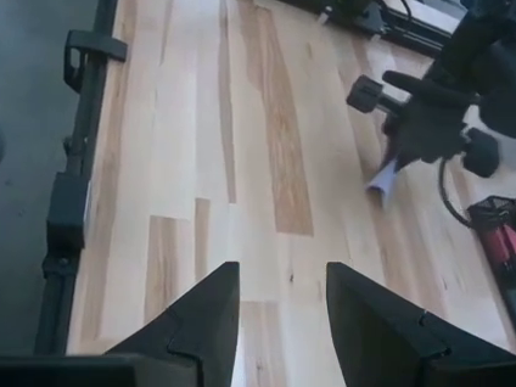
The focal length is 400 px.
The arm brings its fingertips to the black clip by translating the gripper 7.1 in left, 2.9 in up and 14.0 in forward.
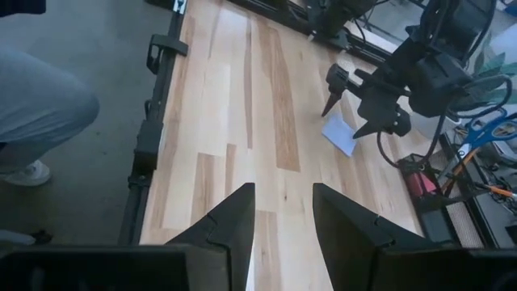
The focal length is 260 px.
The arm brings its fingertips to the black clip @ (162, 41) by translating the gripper 6.9 in left, 2.6 in up and 14.9 in forward.
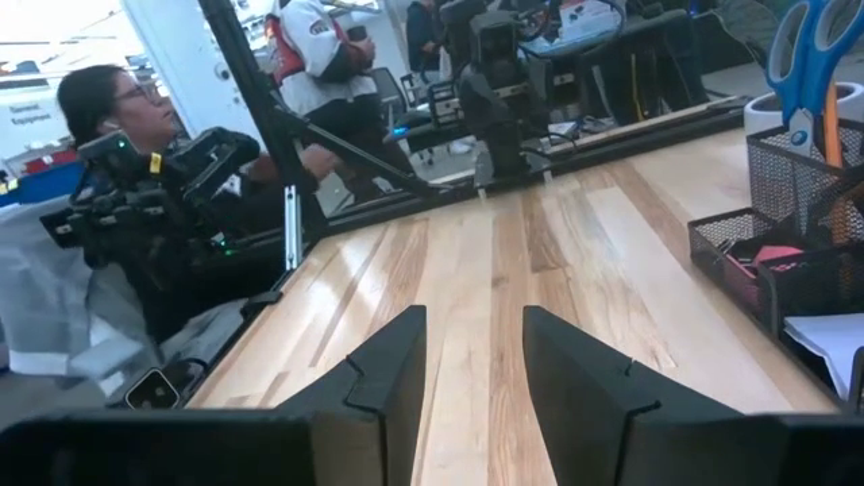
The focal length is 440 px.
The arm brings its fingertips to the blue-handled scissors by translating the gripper 10.3 in right, 2.6 in up and 10.0 in forward.
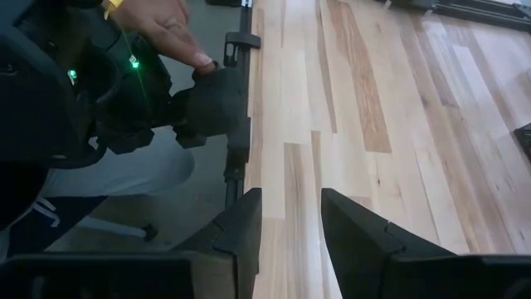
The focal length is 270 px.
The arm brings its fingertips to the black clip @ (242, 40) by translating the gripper 2.1 in left, 2.8 in up and 15.9 in forward.
